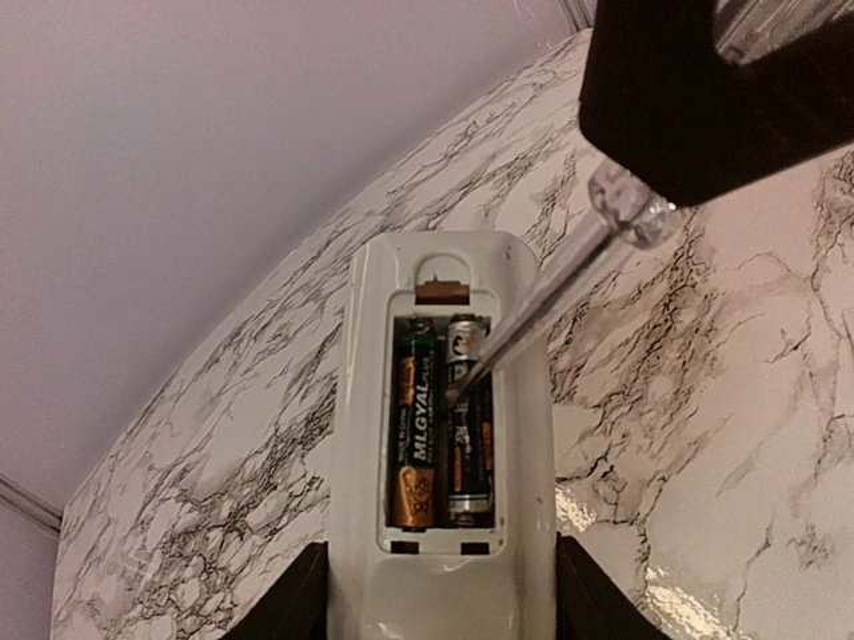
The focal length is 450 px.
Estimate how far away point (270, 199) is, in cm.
53.2
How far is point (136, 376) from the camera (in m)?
0.514
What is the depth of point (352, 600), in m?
0.076
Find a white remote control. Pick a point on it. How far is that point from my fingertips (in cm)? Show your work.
Where the fingertips would meet: at (439, 563), depth ≈ 9.3 cm
White remote control: at (441, 560), depth ≈ 7.8 cm
Ahead = object depth - fingertip depth = 7.8 - 9.3 = -1.5 cm
Right of the fingertips ≈ 0.0 cm
Down from the fingertips ≈ -0.9 cm
Distance = √(ahead² + right² + down²) = √((-1.5)² + 0.0² + (-0.9)²) = 1.7 cm
